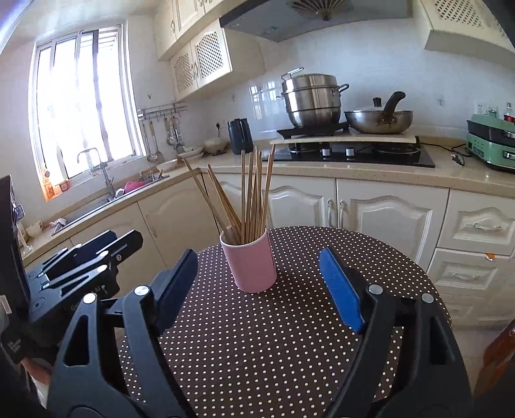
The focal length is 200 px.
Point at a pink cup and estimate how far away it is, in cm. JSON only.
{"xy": [251, 263], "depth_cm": 30.5}
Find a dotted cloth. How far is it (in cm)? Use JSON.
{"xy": [274, 353], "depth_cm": 21.1}
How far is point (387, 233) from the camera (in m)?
0.585
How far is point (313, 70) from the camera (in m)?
1.013
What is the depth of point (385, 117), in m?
0.560
